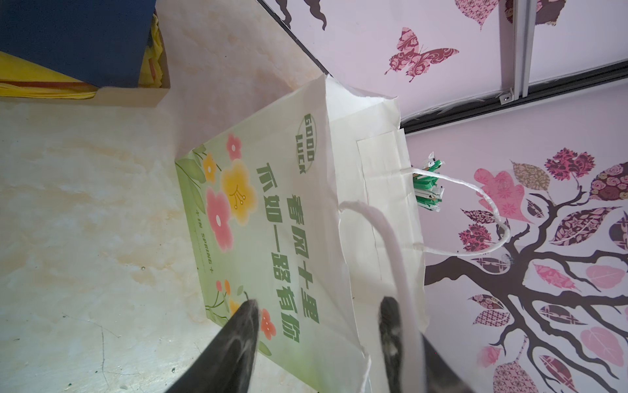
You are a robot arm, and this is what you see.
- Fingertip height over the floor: 0.26 meters
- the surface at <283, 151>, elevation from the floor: 0.21 meters
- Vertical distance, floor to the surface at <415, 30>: 0.22 meters
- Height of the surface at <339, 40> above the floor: 0.05 meters
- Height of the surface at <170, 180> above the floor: 0.00 meters
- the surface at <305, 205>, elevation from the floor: 0.23 meters
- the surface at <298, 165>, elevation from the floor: 0.23 meters
